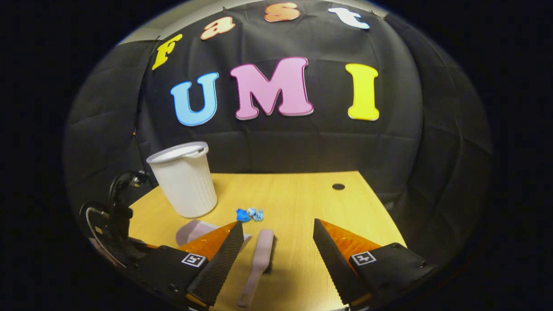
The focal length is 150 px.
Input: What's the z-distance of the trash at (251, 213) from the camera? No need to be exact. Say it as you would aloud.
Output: thirty-eight centimetres
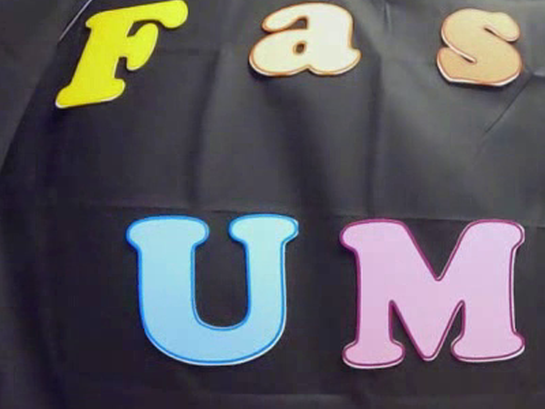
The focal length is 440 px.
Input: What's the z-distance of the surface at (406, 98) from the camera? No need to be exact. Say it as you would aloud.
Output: seventy-six centimetres
